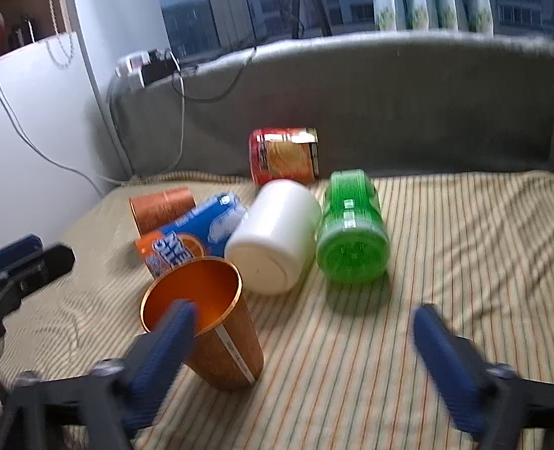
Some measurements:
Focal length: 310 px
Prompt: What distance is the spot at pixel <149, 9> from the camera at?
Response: 67.1 cm

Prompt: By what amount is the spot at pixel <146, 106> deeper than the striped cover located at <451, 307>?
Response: 32.9 cm

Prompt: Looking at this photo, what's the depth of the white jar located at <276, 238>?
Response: 25.7 cm

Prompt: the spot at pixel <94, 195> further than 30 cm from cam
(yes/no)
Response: yes

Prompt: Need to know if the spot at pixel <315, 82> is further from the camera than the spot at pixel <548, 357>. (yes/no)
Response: yes

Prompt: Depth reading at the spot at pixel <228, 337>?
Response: 17.7 cm

